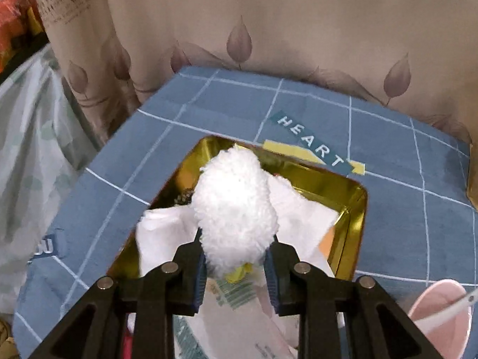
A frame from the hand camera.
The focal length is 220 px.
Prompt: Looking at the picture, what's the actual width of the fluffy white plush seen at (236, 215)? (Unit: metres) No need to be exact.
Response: ~0.03 metres

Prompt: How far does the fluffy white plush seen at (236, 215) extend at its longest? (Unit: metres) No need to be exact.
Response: ~0.05 metres

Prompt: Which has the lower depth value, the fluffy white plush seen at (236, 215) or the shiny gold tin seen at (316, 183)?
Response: The fluffy white plush

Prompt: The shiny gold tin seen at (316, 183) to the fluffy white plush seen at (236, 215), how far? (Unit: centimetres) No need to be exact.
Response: ~14 centimetres

